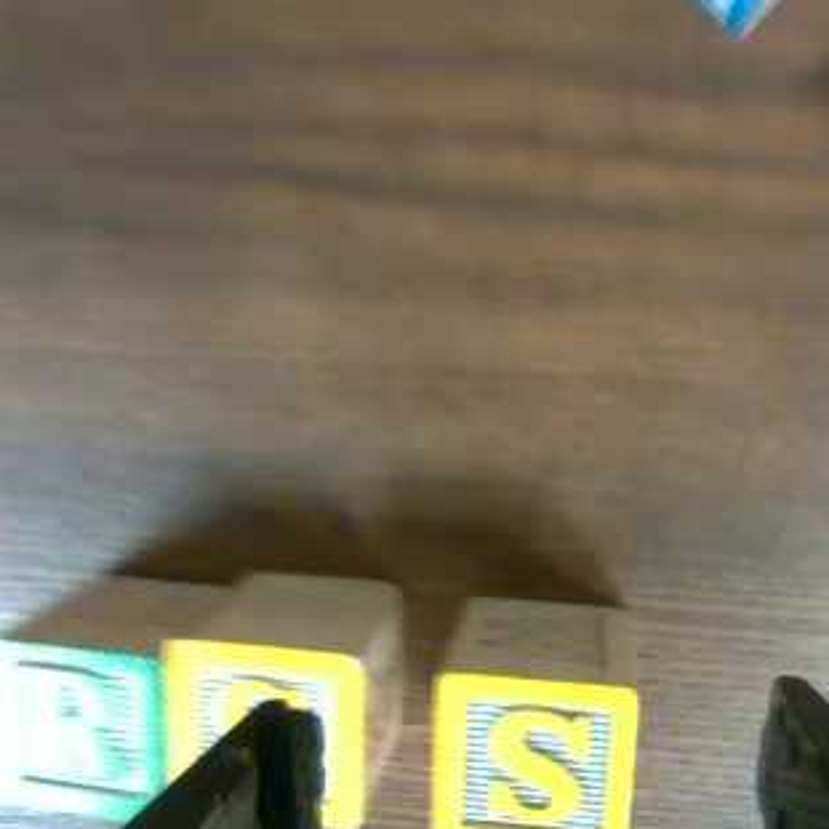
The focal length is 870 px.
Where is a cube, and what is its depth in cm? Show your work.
Location: (537, 721)
Edges: (435, 720), (634, 738)
Apparent size = √((634 − 435)² + (738 − 720)²) = 200 px
Physical size ≈ 3.1 cm
Distance = focal length × physical size / apparent size = 870 × 3.1 / 200 = 13.5 cm
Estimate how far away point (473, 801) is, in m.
0.138
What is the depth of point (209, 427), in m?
0.163
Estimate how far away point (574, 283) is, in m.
0.151
